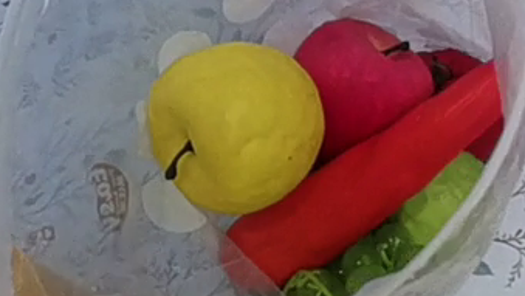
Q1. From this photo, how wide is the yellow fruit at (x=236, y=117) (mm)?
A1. Around 73mm, I'd say.

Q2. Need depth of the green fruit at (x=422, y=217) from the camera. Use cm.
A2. 21.7cm.

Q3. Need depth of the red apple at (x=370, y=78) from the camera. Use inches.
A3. Somewhere near 8.8in.

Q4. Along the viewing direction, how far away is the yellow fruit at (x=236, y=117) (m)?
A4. It's roughly 0.197m from the lens.

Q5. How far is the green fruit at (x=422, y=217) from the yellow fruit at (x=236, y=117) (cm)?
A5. About 10.0cm apart.

